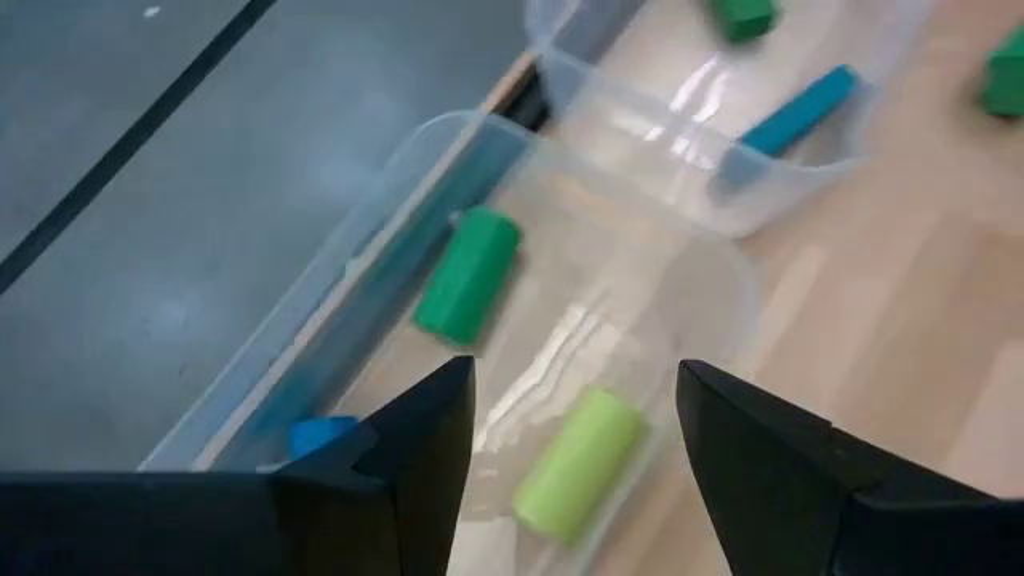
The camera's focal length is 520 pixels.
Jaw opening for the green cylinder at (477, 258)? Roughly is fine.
Roughly 3 cm.
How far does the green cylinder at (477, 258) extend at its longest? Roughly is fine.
Roughly 6 cm.
